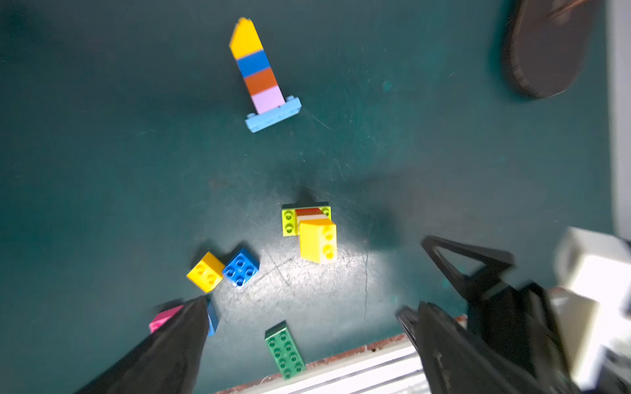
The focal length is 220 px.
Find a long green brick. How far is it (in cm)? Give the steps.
Location: (281, 345)
Opposite edges: (273, 327), (295, 374)
Span in the image = √((295 - 273)² + (374 - 327)²) = 52 px
True span ≈ 6.9 cm
Distance = focal length · true span / span in the image = 220 · 6.9 / 52 = 29.2 cm
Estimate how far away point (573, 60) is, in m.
0.320
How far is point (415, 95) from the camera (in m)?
0.304
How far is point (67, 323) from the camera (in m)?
0.260
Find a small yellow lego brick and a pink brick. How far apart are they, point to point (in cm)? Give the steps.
Small yellow lego brick: at (204, 275), depth ≈ 25.5 cm
Pink brick: at (268, 99), depth ≈ 24.6 cm
Offset in the image plane ≈ 20.2 cm
Depth offset = 25.5 - 24.6 = 0.9 cm
Total distance = √(offset in the image plane² + depth offset²) = √(20.2² + 0.9²) = 20.2 cm
